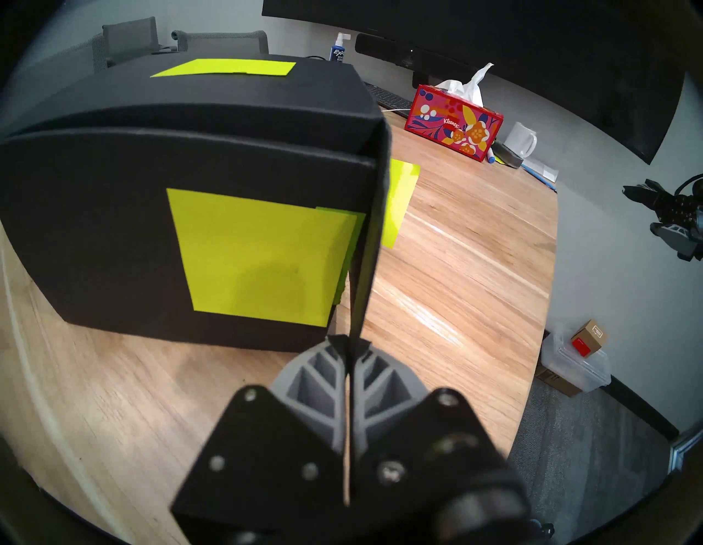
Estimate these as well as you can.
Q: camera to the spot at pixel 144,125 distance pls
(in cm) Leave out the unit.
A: 8.4
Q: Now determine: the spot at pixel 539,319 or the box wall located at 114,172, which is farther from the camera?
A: spot at pixel 539,319
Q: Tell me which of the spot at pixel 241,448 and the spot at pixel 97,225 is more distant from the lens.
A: spot at pixel 97,225
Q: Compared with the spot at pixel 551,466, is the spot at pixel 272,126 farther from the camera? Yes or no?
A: No
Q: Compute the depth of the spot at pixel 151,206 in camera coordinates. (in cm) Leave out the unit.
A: 10.2
